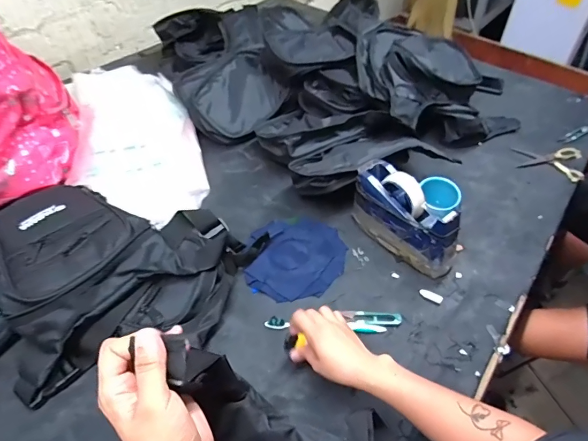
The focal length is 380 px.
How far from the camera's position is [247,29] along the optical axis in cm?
98.5

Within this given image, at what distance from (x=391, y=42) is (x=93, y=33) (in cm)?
79.5

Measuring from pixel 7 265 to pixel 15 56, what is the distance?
1.347ft

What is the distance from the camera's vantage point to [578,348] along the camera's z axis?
710 mm

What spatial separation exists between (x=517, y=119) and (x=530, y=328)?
19.98 inches

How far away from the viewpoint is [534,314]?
0.781 metres

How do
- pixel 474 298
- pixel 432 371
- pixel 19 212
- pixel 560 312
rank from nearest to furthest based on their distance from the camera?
1. pixel 432 371
2. pixel 474 298
3. pixel 19 212
4. pixel 560 312

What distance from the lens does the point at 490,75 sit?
40.30 inches

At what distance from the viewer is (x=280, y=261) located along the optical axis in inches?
25.52

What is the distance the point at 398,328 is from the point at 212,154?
55.0 centimetres

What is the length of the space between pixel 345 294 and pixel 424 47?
611 mm

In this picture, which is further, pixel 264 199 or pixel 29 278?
pixel 264 199

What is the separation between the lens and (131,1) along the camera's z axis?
1201 millimetres

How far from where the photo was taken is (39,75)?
768 mm

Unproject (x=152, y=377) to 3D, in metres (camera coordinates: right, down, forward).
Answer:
(-0.097, 0.113, 0.277)

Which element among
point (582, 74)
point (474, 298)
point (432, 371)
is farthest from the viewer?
point (582, 74)

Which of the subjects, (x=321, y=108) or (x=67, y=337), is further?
(x=321, y=108)

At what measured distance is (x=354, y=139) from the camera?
2.738ft

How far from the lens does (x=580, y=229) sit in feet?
2.500

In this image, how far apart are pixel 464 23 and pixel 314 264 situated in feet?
5.649

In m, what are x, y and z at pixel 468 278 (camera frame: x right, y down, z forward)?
(0.301, 0.100, 0.606)

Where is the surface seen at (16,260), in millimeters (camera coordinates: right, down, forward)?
(-365, 60, 571)

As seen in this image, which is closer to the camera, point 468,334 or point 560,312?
point 468,334
